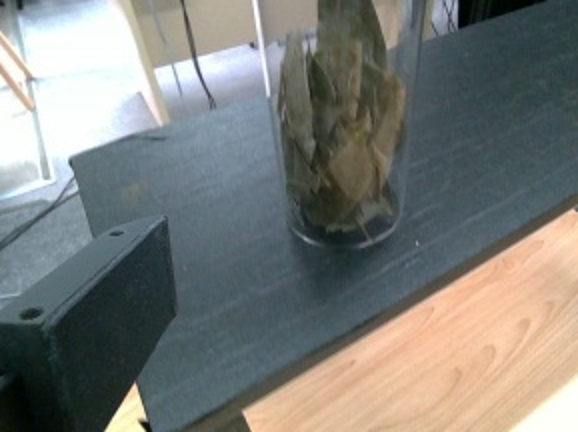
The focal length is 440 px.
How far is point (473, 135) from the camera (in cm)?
28.7
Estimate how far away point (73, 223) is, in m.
1.48
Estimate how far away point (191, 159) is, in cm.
28.3
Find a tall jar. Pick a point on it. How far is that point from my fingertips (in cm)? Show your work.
Where the fingertips would meet: at (375, 233), depth ≈ 11.4 cm
Tall jar: at (339, 11), depth ≈ 15.5 cm
Forward = object depth − fingertip depth = 15.5 − 11.4 = 4.1 cm
Right of the fingertips ≈ -0.9 cm
Down from the fingertips ≈ -7.7 cm
Total distance = √(forward² + right² + down²) = √(4.1² + (-0.9)² + (-7.7)²) = 8.8 cm
